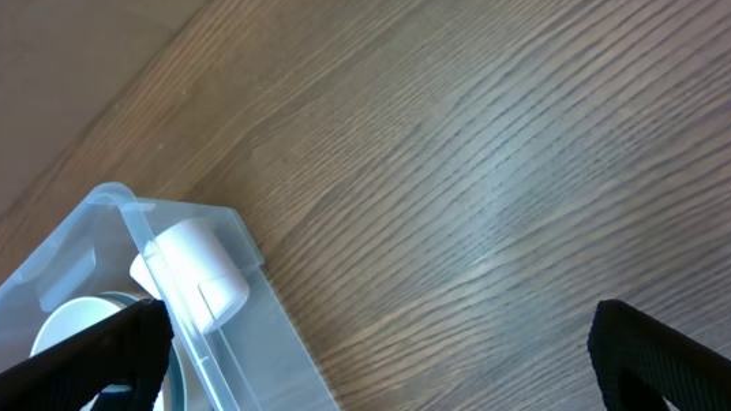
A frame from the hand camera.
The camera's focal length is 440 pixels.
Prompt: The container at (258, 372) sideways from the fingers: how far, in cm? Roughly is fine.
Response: 9 centimeters left

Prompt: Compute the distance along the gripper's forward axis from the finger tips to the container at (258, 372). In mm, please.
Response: 181 millimeters

